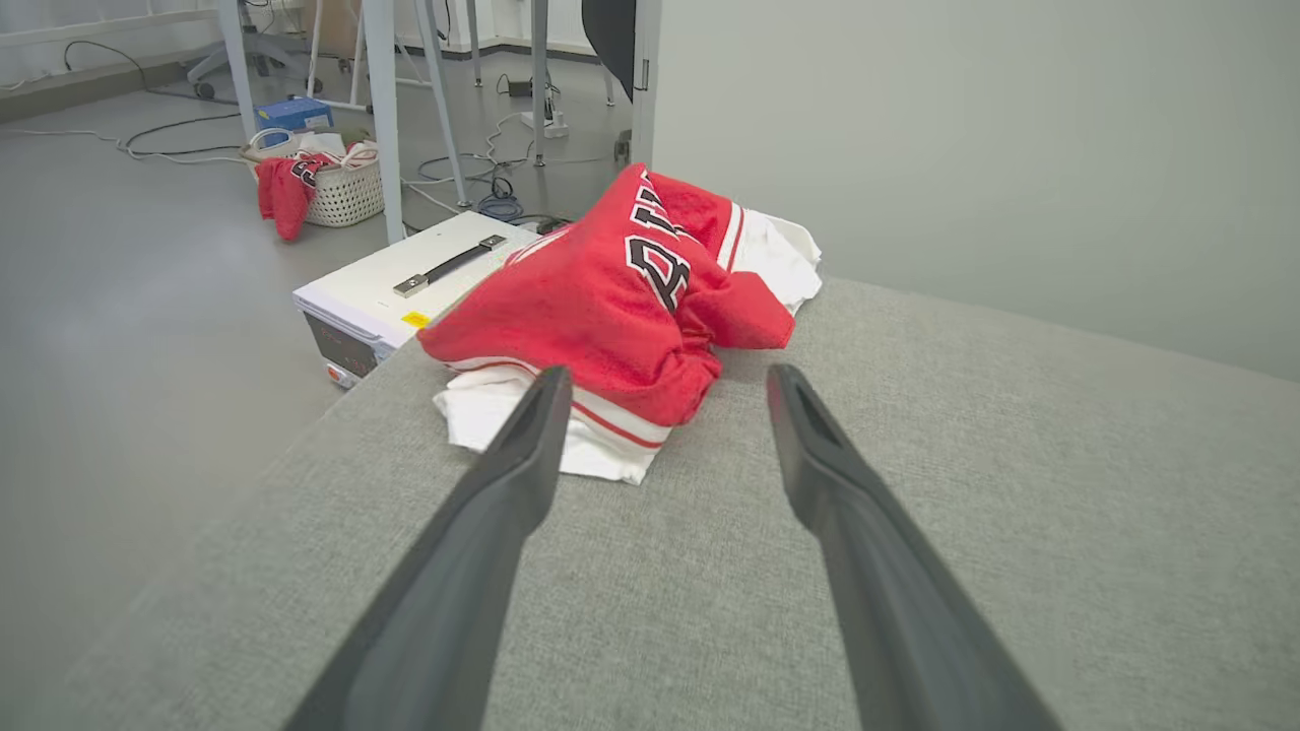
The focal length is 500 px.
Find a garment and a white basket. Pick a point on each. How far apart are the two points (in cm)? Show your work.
Garment: at (286, 174), depth ≈ 103.2 cm
White basket: at (349, 196), depth ≈ 112.2 cm
Offset across the image ≈ 8.8 cm
Depth offset = 112.2 − 103.2 = 9.0 cm
Straight-line distance = √(offset across the image² + depth offset²) = √(8.8² + 9.0²) = 12.6 cm
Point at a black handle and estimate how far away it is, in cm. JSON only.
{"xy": [940, 681], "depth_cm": 5.0}
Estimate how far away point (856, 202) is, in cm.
58.0
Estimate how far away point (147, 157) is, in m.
1.548
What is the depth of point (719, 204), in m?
0.350
